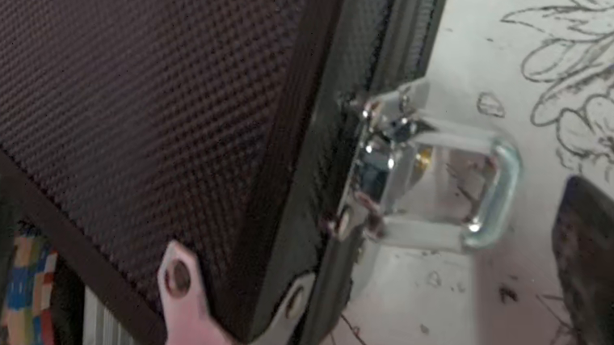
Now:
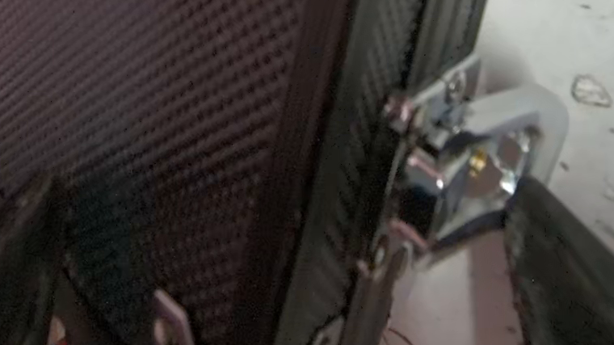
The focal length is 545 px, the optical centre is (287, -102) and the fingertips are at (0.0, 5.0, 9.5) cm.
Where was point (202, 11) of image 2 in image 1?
[223, 23]
